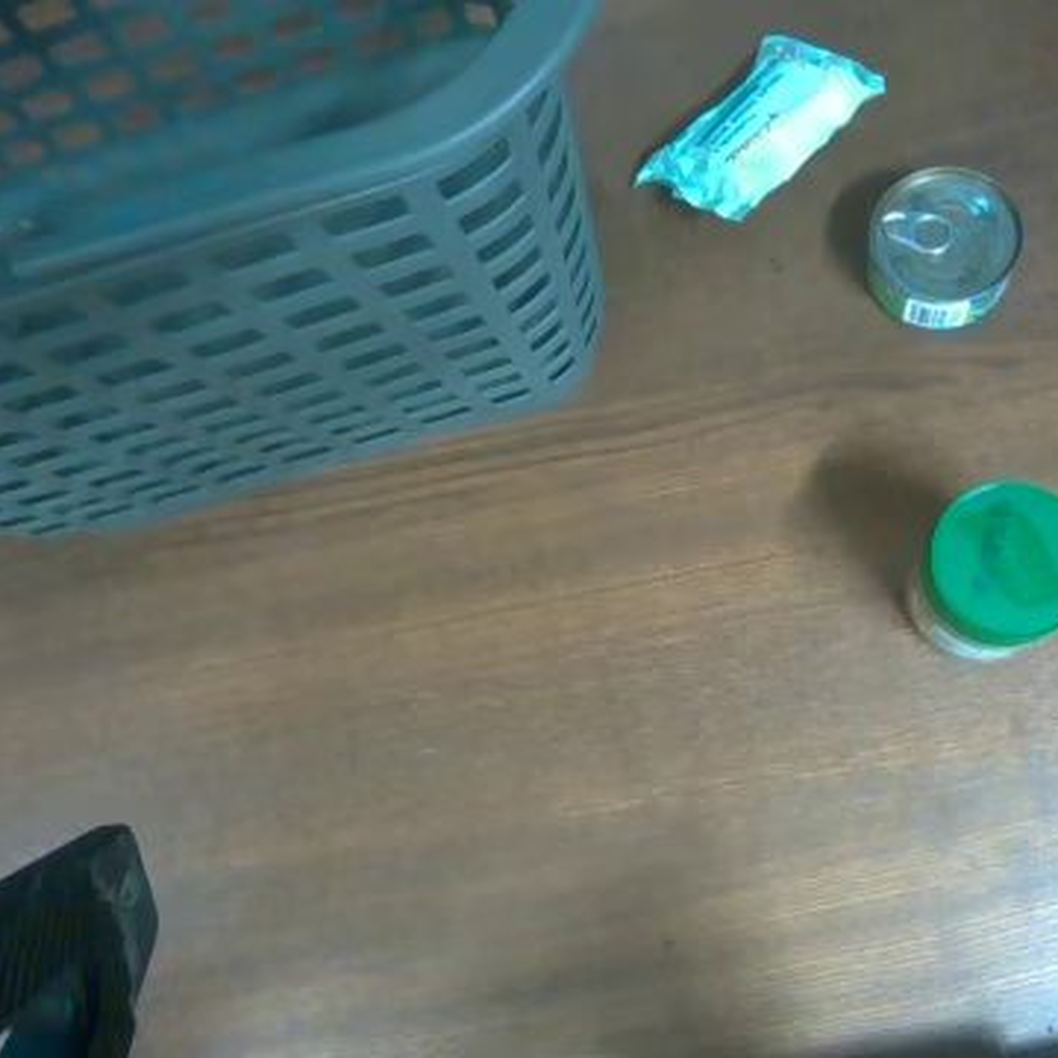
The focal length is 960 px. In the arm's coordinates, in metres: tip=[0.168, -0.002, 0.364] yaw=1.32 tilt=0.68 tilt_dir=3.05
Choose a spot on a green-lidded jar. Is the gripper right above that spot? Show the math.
Green-lidded jar: at (1000, 586)
Going straight down, the gripper lands at: (747, 790)
Gap right in the image: about 0.105 m
Gap up in the image: about 0.082 m
Image right, in the arm's axes = (cos(yaw), sin(yaw)) = (cos(1.32), sin(1.32)) = (0.248, 0.969)
Image up, in the arm's axes = (-sin(yaw), cos(yaw)) = (-0.969, 0.248)
Move = gap right * image right + gap up * image up = 0.105 * (0.248, 0.969) + 0.082 * (-0.969, 0.248) = (-0.053, 0.122) m
New position = tip + move = (0.168, -0.002) + (-0.053, 0.122) = (0.115, 0.120) m
Length of the move = sqrt((-0.053)^2 + 0.122^2) = 0.133 m
Lined up (within 0.02 m)? 0.133 >= 0.02, so no
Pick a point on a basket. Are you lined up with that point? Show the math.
Basket: at (154, 251)
Going straight down, the gripper lands at: (747, 790)
Gap right in the image: about -0.143 m
Gap up in the image: about 0.139 m
Image right, in the arm's axes = (cos(yaw), sin(yaw)) = (cos(1.32), sin(1.32)) = (0.248, 0.969)
Image up, in the arm's axes = (-sin(yaw), cos(yaw)) = (-0.969, 0.248)
Move = gap right * image right + gap up * image up = -0.143 * (0.248, 0.969) + 0.139 * (-0.969, 0.248) = (-0.170, -0.104) m
New position = tip + move = (0.168, -0.002) + (-0.170, -0.104) = (-0.002, -0.106) m
Length of the move = sqrt((-0.170)^2 + (-0.104)^2) = 0.199 m
Lined up (within 0.02 m)? 0.199 >= 0.02, so no
